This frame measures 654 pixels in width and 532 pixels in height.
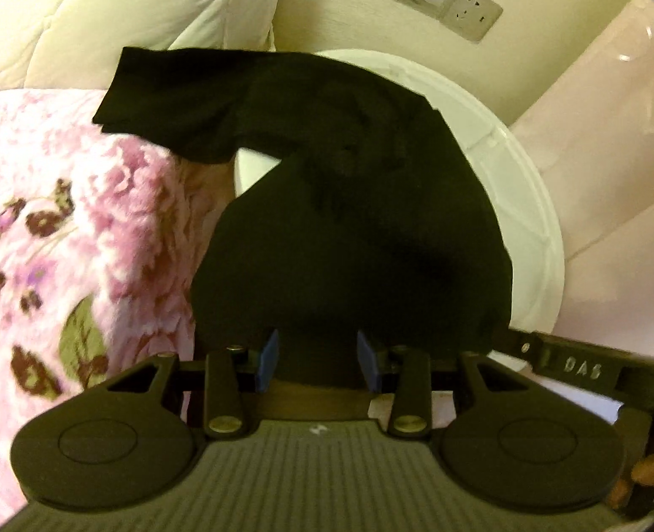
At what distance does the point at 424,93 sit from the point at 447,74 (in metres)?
0.125

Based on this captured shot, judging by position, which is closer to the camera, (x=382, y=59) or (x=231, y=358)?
(x=231, y=358)

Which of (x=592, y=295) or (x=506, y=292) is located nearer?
(x=506, y=292)

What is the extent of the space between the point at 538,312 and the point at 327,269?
310 millimetres

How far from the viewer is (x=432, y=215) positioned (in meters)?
0.289

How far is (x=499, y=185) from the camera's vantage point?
42.4cm

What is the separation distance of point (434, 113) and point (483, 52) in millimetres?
219

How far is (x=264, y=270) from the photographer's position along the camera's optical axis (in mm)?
252

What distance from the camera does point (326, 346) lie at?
24.7 cm

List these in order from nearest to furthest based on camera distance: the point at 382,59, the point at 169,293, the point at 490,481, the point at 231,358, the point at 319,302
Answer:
the point at 490,481 → the point at 231,358 → the point at 319,302 → the point at 169,293 → the point at 382,59

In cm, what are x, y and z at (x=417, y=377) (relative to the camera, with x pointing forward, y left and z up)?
(8.3, -2.6, -3.1)

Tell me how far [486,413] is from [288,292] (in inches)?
7.94

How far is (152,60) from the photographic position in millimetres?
255

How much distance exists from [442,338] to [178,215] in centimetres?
29.9

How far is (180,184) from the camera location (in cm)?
31.6

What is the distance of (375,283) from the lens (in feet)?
0.864

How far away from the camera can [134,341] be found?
0.252 m

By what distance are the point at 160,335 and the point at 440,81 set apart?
22.28 inches

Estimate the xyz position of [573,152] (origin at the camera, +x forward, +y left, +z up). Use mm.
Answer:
(374, -402, 183)

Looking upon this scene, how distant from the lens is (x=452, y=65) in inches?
18.56

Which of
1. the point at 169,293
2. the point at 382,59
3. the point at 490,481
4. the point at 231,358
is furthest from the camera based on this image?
the point at 382,59

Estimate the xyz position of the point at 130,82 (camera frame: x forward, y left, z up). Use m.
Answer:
(0.261, 0.220, 0.205)

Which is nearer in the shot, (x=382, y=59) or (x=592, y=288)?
(x=592, y=288)
